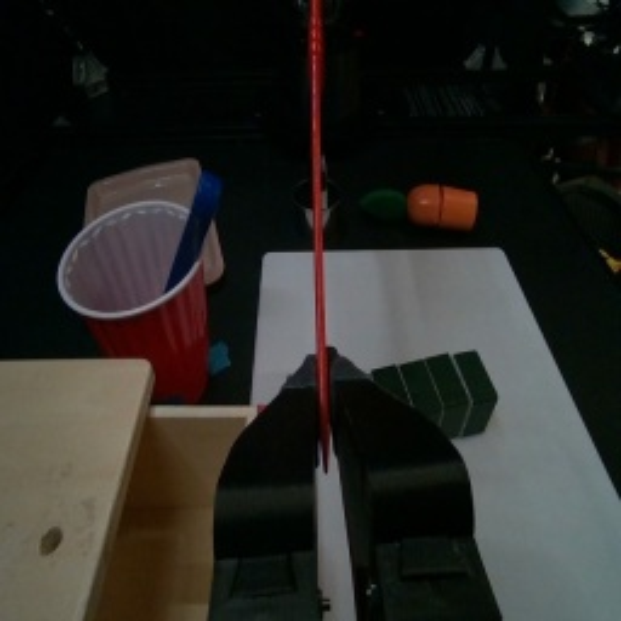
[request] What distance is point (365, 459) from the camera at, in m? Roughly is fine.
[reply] It's roughly 0.08 m from the lens.
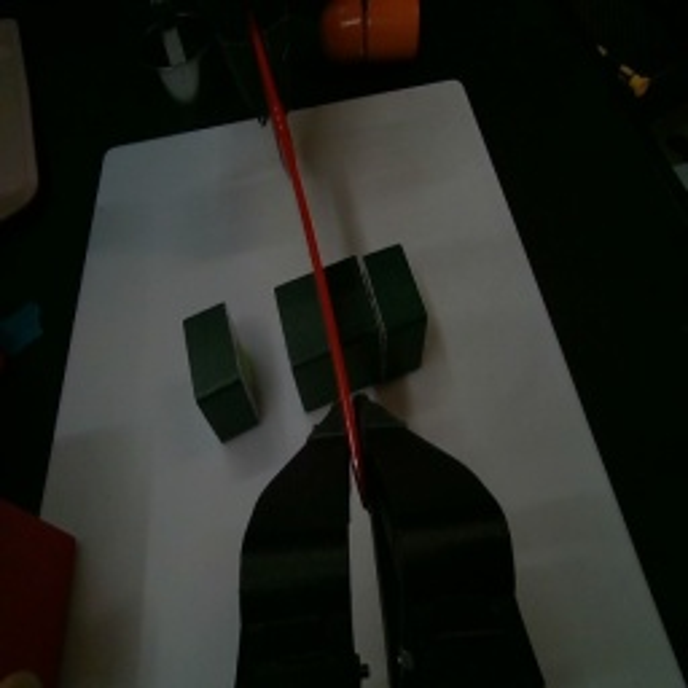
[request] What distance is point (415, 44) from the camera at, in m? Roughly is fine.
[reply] It's roughly 0.26 m from the lens.
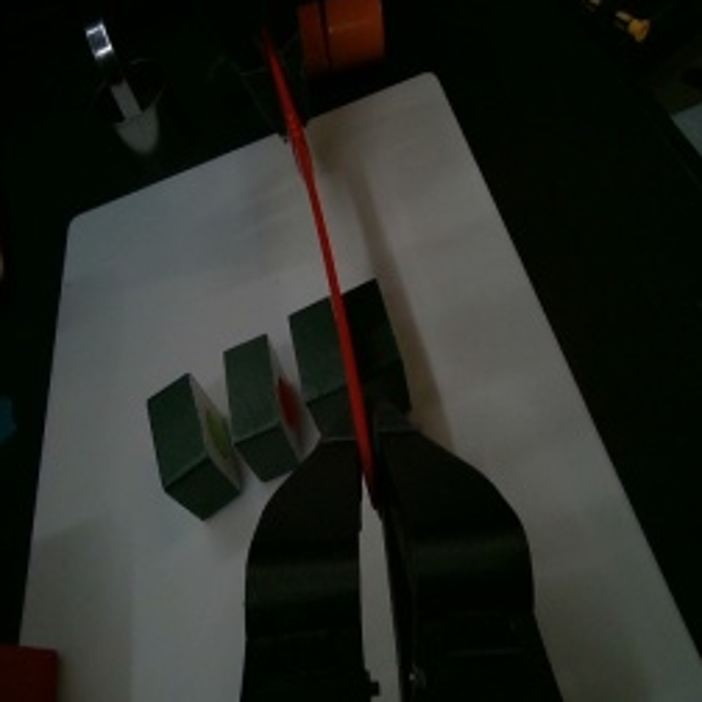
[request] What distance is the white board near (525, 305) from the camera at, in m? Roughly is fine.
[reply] It's roughly 0.18 m from the lens.
